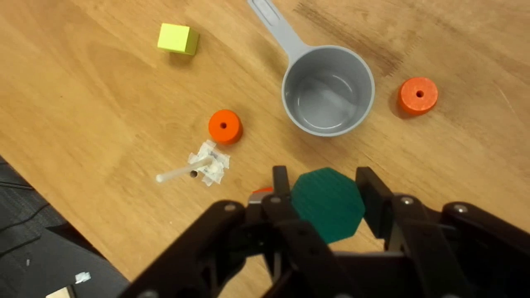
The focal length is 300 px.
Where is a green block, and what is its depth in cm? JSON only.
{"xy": [328, 205], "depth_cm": 15.2}
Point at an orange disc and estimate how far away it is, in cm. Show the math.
Location: (418, 90)
Edges: (398, 96), (437, 96)
Span in the image = 437 - 398 = 39 px
Actual span ~ 3.8 cm
Distance = focal length * actual span / span in the image = 300 * 3.8 / 39 = 29.2 cm
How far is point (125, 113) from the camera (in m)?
0.378
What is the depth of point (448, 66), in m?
0.324
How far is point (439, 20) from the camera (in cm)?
32.8
